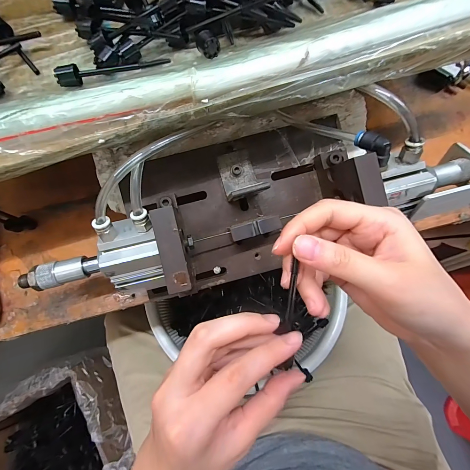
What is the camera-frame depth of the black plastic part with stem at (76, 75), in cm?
20.7
